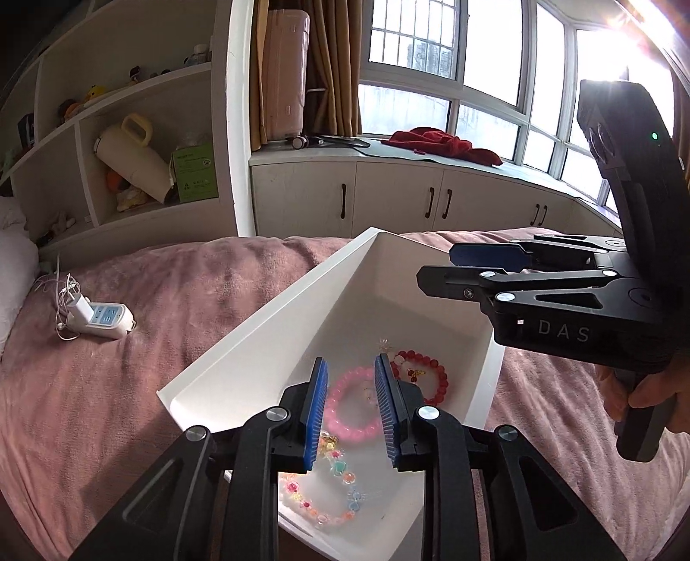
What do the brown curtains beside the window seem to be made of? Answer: Fabric
Give me the direct distance from the white bin at 275,319 to the spot at pixel 472,211. Reply in plain English. Answer: Just about 109.8 centimetres.
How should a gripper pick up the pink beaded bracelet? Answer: Pinch the beads gently and lift slowly
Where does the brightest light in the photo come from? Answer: The windows at upper right
In terms of distance to the camera, which is greater: the spot at pixel 519,127 or the spot at pixel 472,211? Reply in plain English. Answer: Looks like the spot at pixel 519,127.
